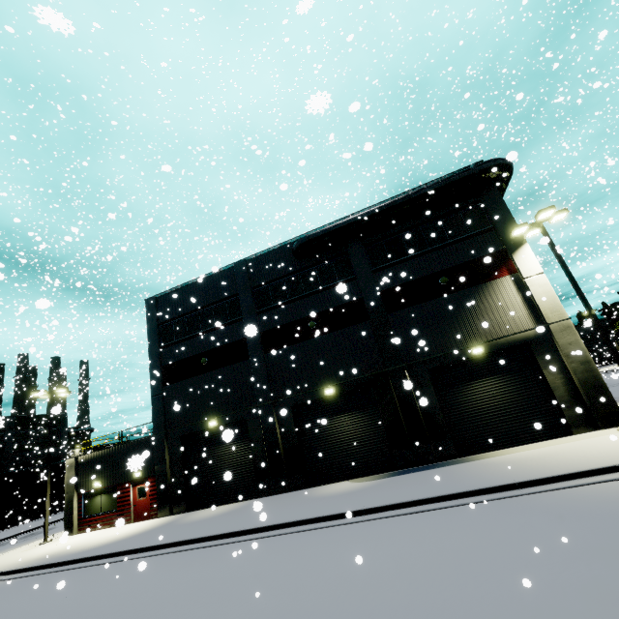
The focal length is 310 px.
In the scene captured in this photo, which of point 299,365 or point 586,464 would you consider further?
point 299,365

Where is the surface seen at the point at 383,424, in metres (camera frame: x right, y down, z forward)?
(3.94, 6.10, 16.47)

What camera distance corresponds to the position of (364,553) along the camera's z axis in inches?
320

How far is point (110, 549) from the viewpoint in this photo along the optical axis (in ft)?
46.6

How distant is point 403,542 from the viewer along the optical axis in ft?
26.9

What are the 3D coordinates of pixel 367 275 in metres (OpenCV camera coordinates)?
(3.47, -2.07, 18.66)

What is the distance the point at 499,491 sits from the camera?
32.1 feet

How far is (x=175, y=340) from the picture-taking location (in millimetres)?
22344

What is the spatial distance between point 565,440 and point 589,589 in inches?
414

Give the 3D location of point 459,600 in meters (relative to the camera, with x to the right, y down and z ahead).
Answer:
(2.64, 5.11, 5.44)

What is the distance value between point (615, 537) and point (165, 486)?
21182mm

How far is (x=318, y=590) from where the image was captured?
22.7 feet

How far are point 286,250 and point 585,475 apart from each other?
17.9 metres

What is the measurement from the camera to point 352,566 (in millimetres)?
7613

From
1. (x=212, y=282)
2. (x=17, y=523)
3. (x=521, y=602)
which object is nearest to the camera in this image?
(x=521, y=602)

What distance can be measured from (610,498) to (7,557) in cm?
2994

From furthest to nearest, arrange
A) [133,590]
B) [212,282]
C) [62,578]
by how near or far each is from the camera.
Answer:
[212,282] → [62,578] → [133,590]

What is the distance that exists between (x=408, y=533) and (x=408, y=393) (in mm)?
8170

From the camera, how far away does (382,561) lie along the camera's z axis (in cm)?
747

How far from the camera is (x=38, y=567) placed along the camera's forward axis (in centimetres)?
1470

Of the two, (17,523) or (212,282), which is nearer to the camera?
(212,282)

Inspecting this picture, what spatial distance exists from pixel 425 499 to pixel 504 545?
376 centimetres

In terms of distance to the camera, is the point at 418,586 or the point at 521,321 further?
the point at 521,321
